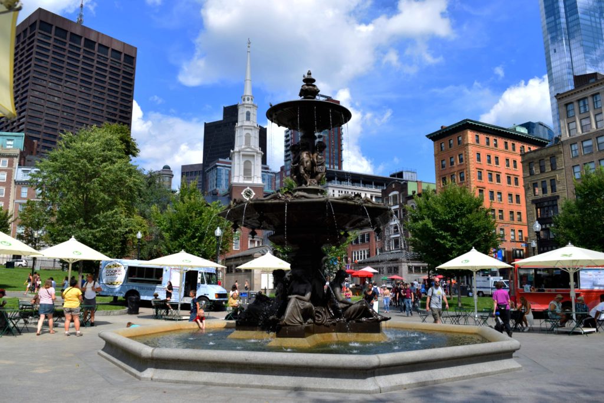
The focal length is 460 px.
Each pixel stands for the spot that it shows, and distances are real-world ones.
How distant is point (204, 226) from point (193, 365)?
3956 centimetres

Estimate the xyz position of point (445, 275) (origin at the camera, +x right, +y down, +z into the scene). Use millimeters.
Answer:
(12380, 6406, 39312)

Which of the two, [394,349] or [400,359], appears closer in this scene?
[400,359]

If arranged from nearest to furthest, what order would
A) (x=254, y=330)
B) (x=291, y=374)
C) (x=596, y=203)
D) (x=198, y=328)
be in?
1. (x=291, y=374)
2. (x=254, y=330)
3. (x=198, y=328)
4. (x=596, y=203)

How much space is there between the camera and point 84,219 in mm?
36344

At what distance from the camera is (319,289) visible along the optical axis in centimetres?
1122

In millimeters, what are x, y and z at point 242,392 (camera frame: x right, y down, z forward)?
(-863, 2748, 6578)

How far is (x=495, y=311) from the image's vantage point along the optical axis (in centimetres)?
1491

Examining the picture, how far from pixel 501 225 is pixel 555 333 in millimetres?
54564

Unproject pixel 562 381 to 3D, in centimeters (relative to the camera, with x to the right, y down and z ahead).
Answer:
(427, 295, 748)

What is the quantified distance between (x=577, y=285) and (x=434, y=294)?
38.2 ft

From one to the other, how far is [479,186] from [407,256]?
15294mm

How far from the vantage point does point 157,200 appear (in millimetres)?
69062

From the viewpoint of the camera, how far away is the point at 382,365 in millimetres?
6586

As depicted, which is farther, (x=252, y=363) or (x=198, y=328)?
(x=198, y=328)

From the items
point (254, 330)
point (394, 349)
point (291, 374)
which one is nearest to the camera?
point (291, 374)

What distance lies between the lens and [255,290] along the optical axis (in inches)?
2067

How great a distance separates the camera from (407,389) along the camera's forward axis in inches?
265

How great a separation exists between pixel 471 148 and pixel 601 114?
1795cm

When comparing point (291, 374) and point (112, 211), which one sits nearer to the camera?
point (291, 374)

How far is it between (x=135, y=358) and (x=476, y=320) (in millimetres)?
13781

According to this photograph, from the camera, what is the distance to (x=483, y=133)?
69.3m

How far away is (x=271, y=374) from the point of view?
683 centimetres
